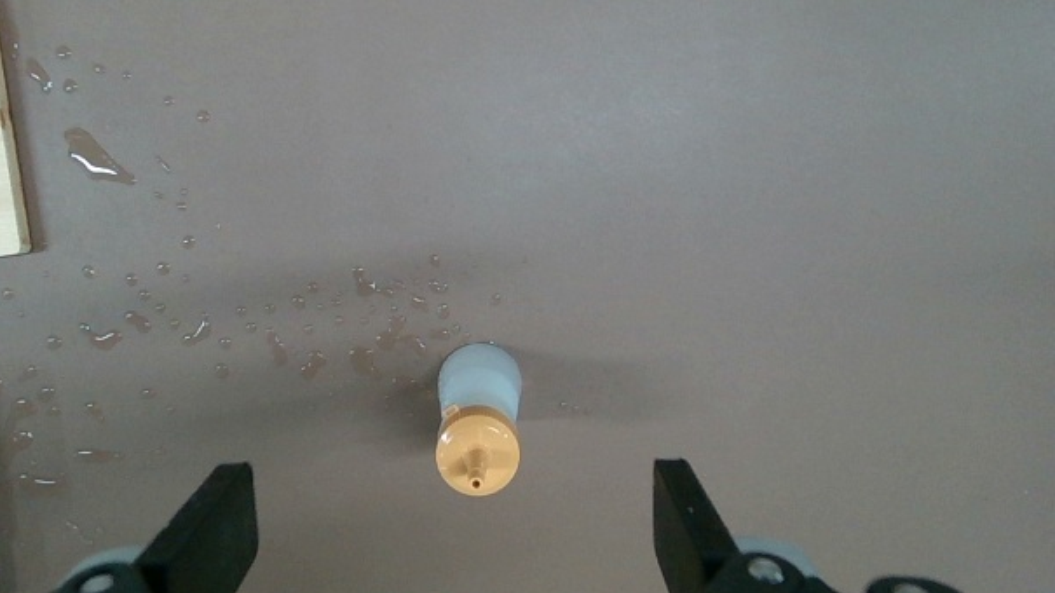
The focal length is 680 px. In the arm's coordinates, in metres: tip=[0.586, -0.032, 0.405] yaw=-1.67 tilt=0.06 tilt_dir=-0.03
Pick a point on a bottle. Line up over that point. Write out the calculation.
Bottle: pixel (480, 377)
Spot straight below the gripper: (486, 267)
Error right in the picture: about -0.005 m
Error up in the picture: about -0.073 m
Picture right, in the arm's axes = (cos(yaw), sin(yaw)) = (cos(-1.67), sin(-1.67)) = (-0.099, -0.995)
Picture up, in the arm's axes = (-sin(yaw), cos(yaw)) = (0.995, -0.099)
Move = error right * picture right + error up * picture up = -0.005 * (-0.099, -0.995) + (-0.073) * (0.995, -0.099) = (-0.072, 0.012) m
New position = tip + move = (0.586, -0.032) + (-0.072, 0.012) = (0.514, -0.020) m
Distance to move = sqrt((-0.072)^2 + 0.012^2) = 0.073 m
Lined up already (within 0.02 m)? 0.073 >= 0.02, so no
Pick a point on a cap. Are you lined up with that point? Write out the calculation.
Cap: pixel (480, 443)
Spot straight below the gripper: (486, 267)
Error right in the picture: about -0.002 m
Error up in the picture: about -0.091 m
Picture right, in the arm's axes = (cos(yaw), sin(yaw)) = (cos(-1.67), sin(-1.67)) = (-0.099, -0.995)
Picture up, in the arm's axes = (-sin(yaw), cos(yaw)) = (0.995, -0.099)
Move = error right * picture right + error up * picture up = -0.002 * (-0.099, -0.995) + (-0.091) * (0.995, -0.099) = (-0.090, 0.011) m
New position = tip + move = (0.586, -0.032) + (-0.090, 0.011) = (0.496, -0.021) m
Distance to move = sqrt((-0.090)^2 + 0.011^2) = 0.091 m
Lined up (within 0.02 m)? 0.091 >= 0.02, so no
